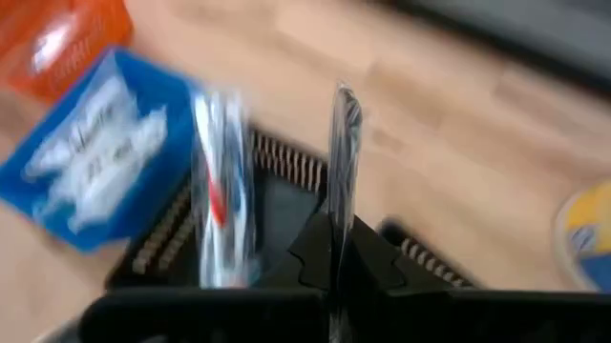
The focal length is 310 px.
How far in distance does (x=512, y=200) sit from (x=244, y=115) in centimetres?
24.0

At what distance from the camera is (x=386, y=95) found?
0.318m

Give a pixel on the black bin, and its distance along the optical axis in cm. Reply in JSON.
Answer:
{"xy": [277, 191], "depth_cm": 28.4}

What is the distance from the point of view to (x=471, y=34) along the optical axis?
332 millimetres

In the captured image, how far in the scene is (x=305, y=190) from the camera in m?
0.280

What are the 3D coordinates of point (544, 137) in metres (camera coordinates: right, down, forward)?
(0.225, -0.033, 0.288)

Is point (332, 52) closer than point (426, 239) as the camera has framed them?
No

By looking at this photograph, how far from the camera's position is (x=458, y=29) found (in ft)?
1.101

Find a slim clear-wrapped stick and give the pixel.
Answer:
(342, 163)

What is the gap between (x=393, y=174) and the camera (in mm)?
285

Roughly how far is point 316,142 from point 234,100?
93 mm

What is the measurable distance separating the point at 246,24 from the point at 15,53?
0.250 meters

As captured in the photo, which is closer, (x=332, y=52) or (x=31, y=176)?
(x=31, y=176)

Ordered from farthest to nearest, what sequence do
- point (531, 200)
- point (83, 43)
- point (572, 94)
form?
1. point (83, 43)
2. point (572, 94)
3. point (531, 200)

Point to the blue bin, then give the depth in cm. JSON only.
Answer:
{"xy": [90, 163], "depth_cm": 24.7}

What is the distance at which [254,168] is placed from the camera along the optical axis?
28.3 centimetres

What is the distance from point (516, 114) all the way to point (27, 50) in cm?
51.2

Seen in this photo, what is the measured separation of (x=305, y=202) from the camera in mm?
278

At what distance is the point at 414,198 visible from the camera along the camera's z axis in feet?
0.905

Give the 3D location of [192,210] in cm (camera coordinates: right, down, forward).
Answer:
(-9.1, 3.0, 25.0)
